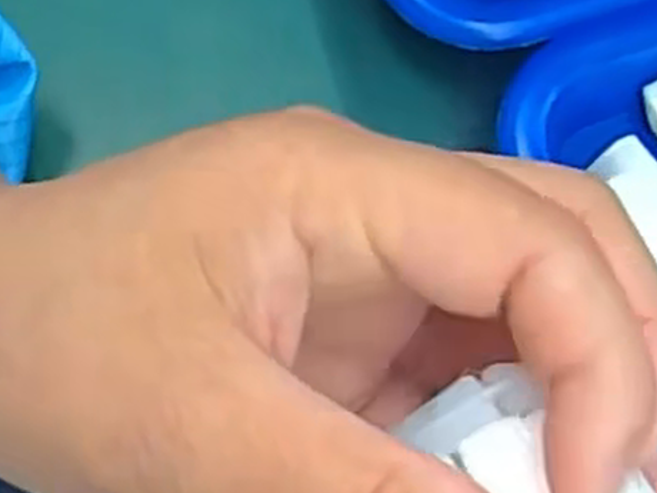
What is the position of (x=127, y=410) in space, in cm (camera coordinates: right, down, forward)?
(-2.9, 2.4, 16.0)

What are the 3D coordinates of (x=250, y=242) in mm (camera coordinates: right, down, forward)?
(-12, -1, 168)

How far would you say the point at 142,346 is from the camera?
6.35 inches

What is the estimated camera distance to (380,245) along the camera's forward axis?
16.8 cm

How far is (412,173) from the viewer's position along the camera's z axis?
6.64 inches

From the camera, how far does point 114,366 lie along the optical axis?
0.161 m

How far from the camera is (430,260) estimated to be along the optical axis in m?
0.168

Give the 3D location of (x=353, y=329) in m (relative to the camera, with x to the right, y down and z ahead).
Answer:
(0.004, 0.015, 0.199)

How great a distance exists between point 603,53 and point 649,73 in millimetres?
14

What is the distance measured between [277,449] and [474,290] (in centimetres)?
3.8

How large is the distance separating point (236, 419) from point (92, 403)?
0.070 ft

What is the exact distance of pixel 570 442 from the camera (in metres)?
0.159

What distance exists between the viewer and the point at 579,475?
15.9cm

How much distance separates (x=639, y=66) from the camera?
0.964 feet

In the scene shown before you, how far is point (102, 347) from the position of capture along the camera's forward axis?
0.162 meters
